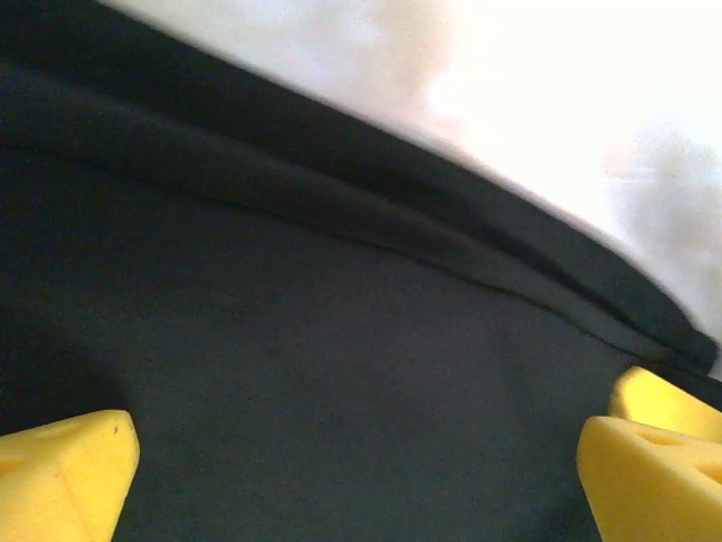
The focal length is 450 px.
Depth of pixel 27,149 from the viewer?
a) 87 mm
b) 40 mm
c) 192 mm
a
Depth of pixel 352,305 from the viewer?
a) 136 mm
b) 78 mm
a
Depth of the black skirt at 339,373 from the viewer?
a) 486 mm
b) 136 mm
c) 919 mm
d) 257 mm
b
